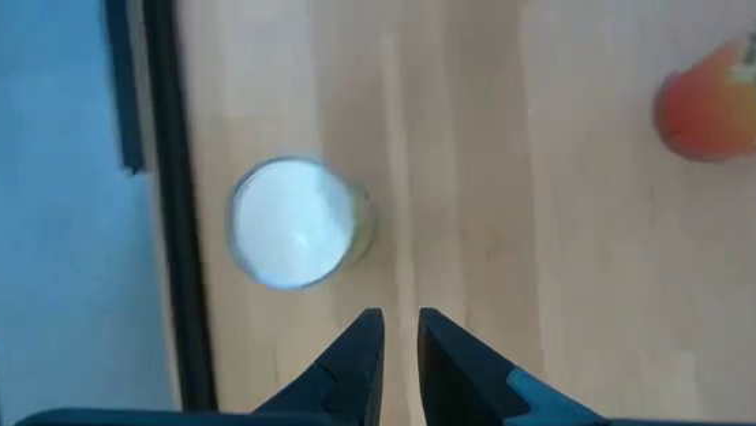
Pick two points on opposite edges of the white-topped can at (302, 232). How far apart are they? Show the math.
Actual size: about 6.6 cm
Edge pixels: (267, 161), (325, 277)
Size in pixels = sqrt((325 - 267)^2 + (277 - 161)^2) = 130 px
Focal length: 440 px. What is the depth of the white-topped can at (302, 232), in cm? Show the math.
Depth = focal length * actual size / size in pixels = 440 * 6.6 / 130 = 22.3 cm
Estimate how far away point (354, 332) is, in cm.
8.9
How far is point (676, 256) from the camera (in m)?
0.281
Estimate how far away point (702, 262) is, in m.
0.279
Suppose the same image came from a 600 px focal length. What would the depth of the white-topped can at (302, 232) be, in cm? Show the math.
Depth = focal length * actual size / size in pixels = 600 * 6.6 / 130 = 30.5 cm
